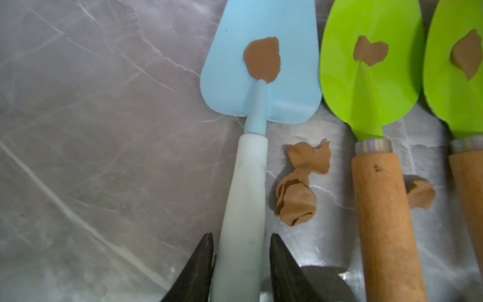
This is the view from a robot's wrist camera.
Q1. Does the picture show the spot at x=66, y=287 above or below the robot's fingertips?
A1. below

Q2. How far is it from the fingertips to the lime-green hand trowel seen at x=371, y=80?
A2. ~5.0 inches

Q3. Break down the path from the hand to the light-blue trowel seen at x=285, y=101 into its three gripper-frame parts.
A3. 1.1 inches to the right, 2.6 inches up, 1.7 inches forward

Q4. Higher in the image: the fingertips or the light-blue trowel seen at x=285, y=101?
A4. the light-blue trowel seen at x=285, y=101

